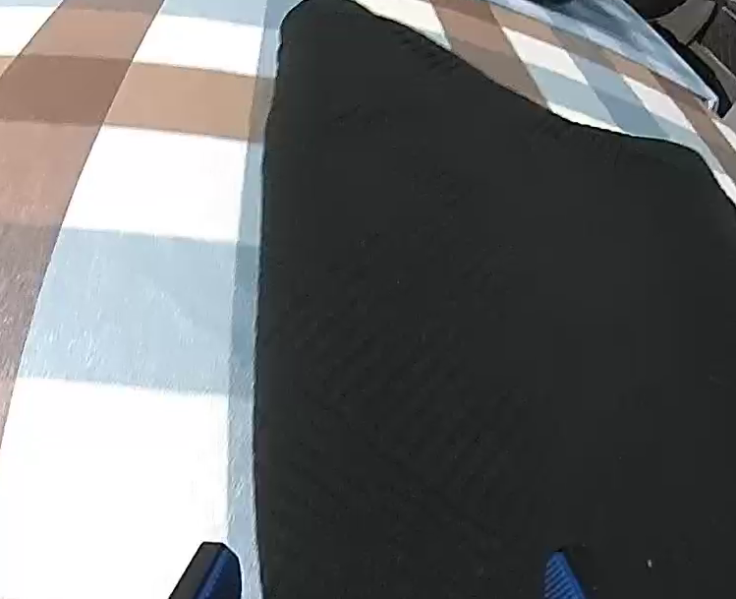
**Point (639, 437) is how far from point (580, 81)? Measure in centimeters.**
Between point (580, 81) and point (639, 437), the distance is 40.3 cm.

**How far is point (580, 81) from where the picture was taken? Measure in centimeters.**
Looking through the camera, point (580, 81) is about 50.8 cm away.

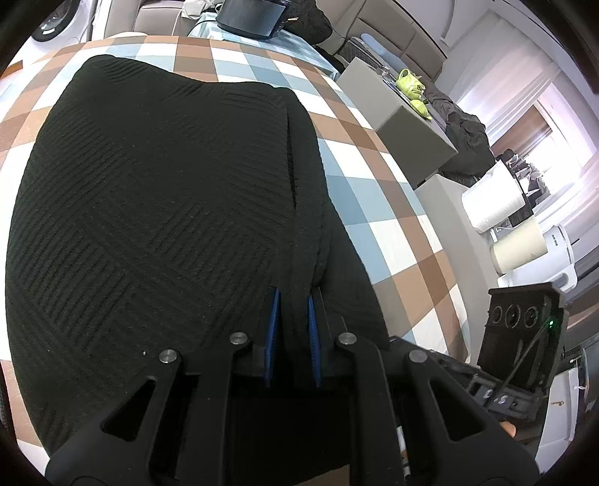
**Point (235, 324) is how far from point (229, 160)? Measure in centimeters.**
Between point (229, 160) and point (235, 324), the distance is 13.2 cm.

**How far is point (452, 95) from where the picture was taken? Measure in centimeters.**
Looking through the camera, point (452, 95) is about 246.4 cm away.

